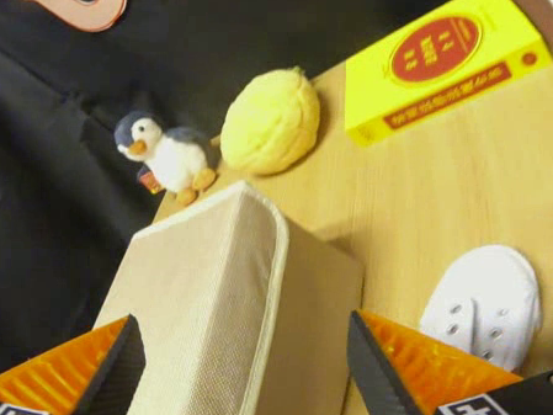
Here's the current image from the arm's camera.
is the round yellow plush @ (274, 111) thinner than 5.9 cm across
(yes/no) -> no
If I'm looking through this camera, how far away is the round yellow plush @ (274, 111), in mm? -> 538 mm
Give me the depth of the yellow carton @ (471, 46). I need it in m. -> 0.395 m
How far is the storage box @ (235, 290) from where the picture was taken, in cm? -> 24.5 cm
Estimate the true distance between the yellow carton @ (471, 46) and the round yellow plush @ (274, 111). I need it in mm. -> 272 mm
